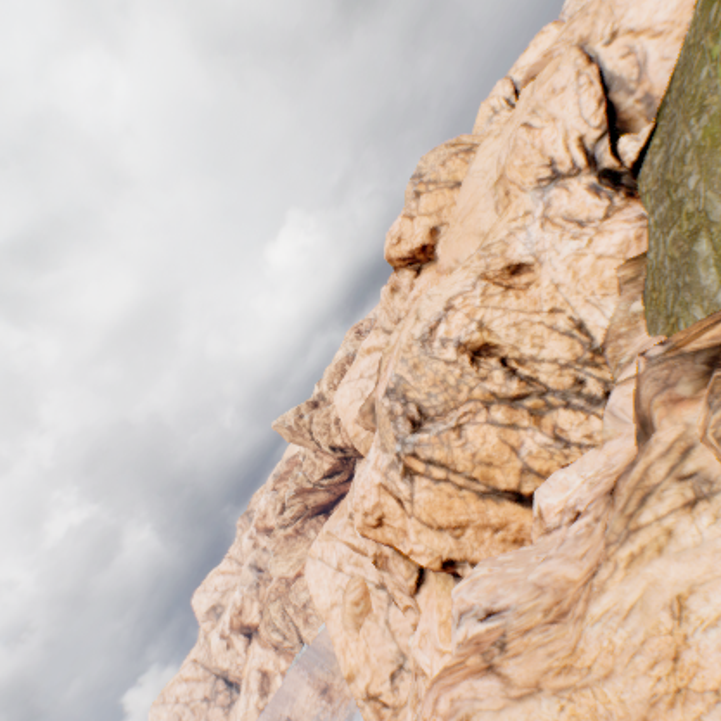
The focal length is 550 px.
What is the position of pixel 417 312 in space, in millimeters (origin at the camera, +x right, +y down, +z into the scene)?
(3985, -3380, 40077)

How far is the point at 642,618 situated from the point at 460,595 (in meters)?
9.97

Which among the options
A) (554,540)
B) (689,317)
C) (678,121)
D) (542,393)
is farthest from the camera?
(542,393)

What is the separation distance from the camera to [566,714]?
13833mm

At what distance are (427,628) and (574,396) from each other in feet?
69.1

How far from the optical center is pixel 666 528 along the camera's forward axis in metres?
15.8

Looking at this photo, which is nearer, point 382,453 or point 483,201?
point 382,453

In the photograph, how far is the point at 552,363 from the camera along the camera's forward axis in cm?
3446

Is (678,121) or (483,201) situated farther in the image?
(483,201)

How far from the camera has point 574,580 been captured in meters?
18.9

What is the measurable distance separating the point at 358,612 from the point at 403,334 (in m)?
34.9

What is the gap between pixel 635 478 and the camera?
1763 centimetres

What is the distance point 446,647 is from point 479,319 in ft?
76.2

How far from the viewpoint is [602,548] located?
18.2 metres

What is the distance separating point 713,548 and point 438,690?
28.9 ft

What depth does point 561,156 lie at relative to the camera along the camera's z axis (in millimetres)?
37070

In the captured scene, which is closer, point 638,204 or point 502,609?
point 502,609

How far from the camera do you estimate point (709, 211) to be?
22387 mm

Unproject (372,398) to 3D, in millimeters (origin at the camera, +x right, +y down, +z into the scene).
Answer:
(1137, 3824, 54926)

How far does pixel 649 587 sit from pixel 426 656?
3026 centimetres

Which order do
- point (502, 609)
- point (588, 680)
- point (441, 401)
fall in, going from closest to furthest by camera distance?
point (588, 680), point (502, 609), point (441, 401)

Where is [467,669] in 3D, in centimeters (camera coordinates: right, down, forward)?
(330, 962, 1731)

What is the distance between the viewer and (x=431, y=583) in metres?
42.9
